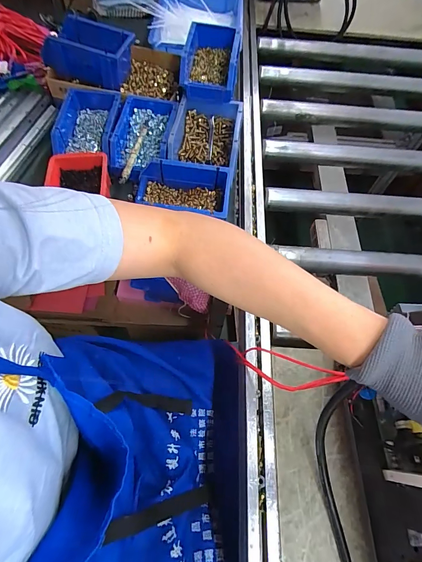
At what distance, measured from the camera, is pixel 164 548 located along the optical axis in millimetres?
440

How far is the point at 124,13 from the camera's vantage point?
97.5 centimetres

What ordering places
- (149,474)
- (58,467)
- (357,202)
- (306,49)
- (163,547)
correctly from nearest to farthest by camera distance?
(58,467), (163,547), (149,474), (357,202), (306,49)

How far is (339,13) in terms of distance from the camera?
0.906 metres

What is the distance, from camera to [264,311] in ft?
0.943

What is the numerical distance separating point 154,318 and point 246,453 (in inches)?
19.81

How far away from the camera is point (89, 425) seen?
27.6cm

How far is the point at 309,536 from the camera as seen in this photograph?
1.279 ft

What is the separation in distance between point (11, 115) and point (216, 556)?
86.3 cm

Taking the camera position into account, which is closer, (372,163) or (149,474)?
(149,474)

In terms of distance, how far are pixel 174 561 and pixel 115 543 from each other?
0.316 ft

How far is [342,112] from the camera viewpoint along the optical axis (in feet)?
2.642

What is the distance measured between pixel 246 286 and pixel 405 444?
33.8cm

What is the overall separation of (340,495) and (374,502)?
5.7 centimetres

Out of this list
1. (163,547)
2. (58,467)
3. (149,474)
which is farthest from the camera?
(149,474)

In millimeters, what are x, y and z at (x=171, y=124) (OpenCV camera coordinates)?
(-76, -300, 601)

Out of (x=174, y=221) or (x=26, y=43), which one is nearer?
(x=174, y=221)

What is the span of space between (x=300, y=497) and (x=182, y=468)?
7.59 inches

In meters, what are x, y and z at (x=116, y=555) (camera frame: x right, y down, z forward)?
(-0.123, 0.359, 0.408)

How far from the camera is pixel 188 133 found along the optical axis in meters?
0.625

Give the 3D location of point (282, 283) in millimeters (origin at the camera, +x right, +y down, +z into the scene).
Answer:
(62, 3, 275)

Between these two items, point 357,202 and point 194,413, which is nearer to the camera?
point 194,413

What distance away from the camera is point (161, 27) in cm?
73.0
